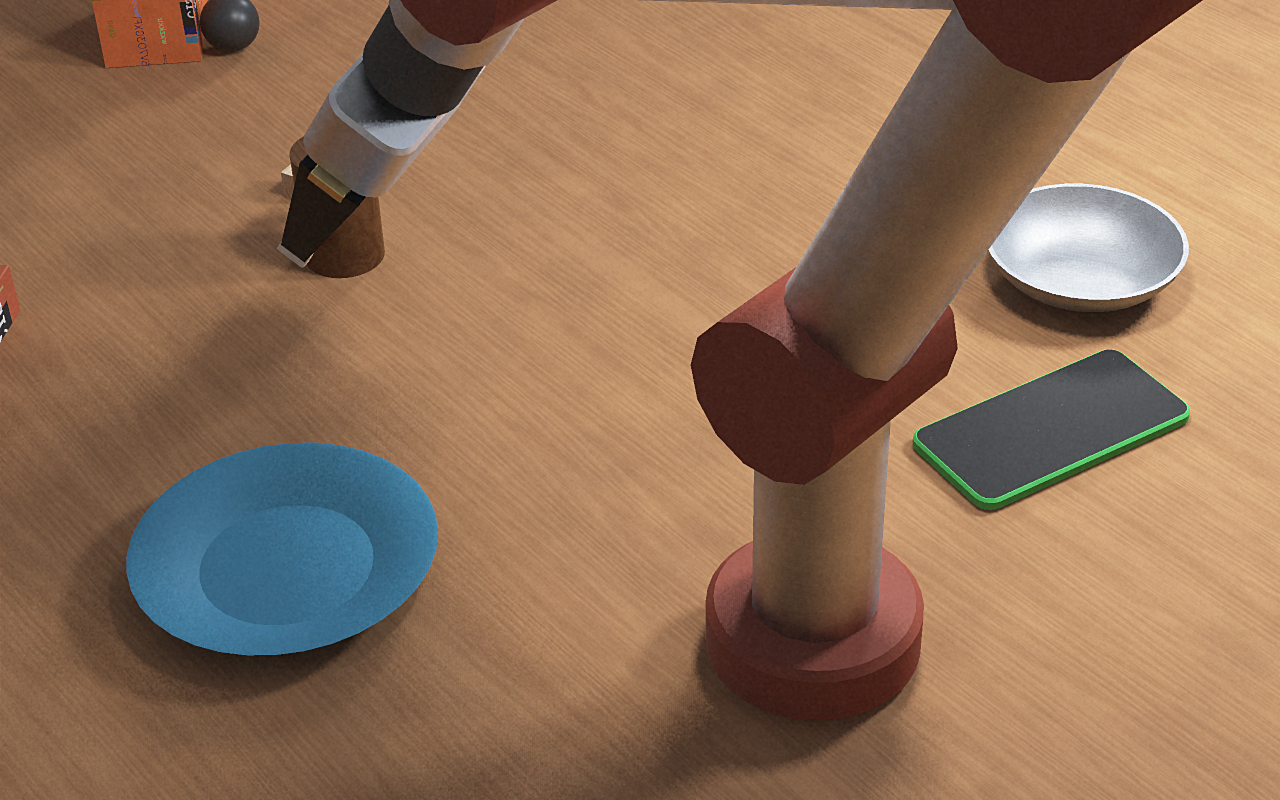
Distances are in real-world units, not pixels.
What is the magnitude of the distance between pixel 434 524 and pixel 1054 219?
1.536ft

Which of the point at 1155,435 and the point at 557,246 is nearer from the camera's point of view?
the point at 1155,435

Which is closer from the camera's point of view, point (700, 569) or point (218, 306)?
point (700, 569)

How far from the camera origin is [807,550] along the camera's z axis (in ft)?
3.372

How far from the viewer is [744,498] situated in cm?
120.1

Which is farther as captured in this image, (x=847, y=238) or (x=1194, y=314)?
(x=1194, y=314)

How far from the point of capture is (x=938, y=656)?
110.5 centimetres

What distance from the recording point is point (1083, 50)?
0.745 m

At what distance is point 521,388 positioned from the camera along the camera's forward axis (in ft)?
4.199

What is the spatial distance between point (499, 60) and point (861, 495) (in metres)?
0.664

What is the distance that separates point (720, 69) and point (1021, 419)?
43.6cm

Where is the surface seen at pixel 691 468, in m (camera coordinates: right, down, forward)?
(0.029, 0.039, 1.221)

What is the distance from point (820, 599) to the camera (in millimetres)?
1047

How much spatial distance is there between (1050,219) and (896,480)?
0.260m

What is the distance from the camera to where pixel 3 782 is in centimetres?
105.4

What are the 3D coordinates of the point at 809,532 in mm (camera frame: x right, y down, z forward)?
(80, 62, 1020)

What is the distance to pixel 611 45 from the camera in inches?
62.42

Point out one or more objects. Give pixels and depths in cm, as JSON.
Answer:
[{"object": "ball", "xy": [229, 24], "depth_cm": 156.1}, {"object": "phone", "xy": [1049, 428], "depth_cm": 122.9}]
